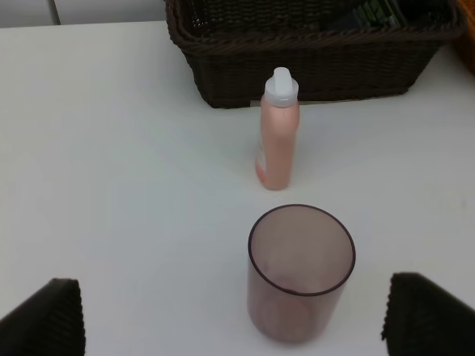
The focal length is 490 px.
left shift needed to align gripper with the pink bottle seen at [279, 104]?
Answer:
No
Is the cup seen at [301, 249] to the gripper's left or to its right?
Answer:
right
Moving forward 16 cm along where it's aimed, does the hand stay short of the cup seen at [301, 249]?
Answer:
Yes
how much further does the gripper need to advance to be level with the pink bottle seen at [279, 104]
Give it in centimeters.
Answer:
29.4
